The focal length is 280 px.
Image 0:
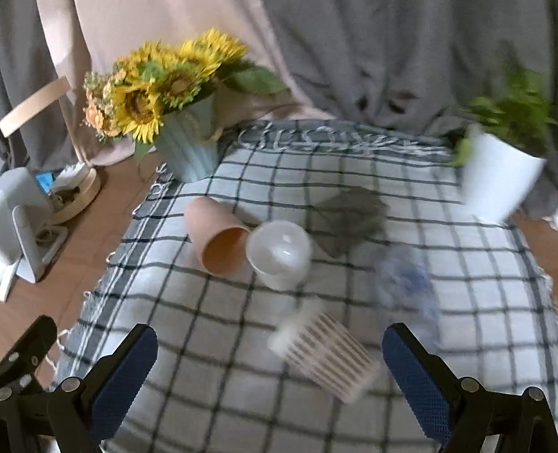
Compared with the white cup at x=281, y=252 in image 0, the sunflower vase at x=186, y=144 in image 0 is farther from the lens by 14.5 cm.
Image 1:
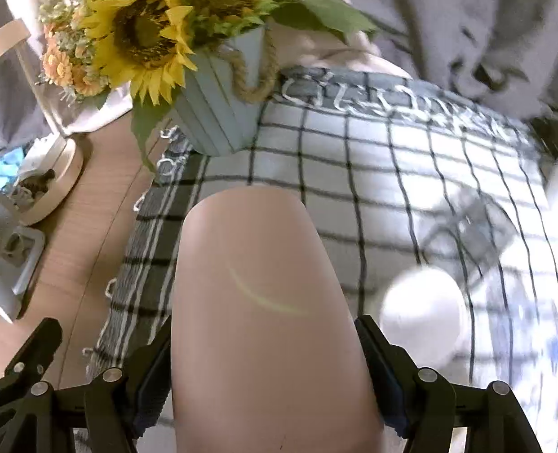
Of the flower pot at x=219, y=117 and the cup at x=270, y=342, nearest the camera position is the cup.
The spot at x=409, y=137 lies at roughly 34.0 cm from the camera.
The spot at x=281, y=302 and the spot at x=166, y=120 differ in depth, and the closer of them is the spot at x=281, y=302.
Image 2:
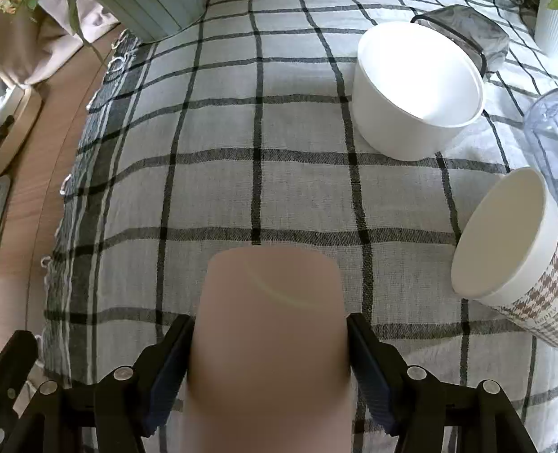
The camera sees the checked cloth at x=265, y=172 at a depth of 16.6 cm.
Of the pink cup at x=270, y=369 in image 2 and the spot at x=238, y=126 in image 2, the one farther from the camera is the spot at x=238, y=126 in image 2.
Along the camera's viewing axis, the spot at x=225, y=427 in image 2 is 6.6 cm out.
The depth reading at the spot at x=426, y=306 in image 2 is 12.8 cm.
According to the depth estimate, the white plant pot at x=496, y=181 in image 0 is 31.6 cm from the camera.
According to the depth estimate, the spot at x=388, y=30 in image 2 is 10.8 cm from the camera.
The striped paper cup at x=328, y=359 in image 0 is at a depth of 21.2 cm.
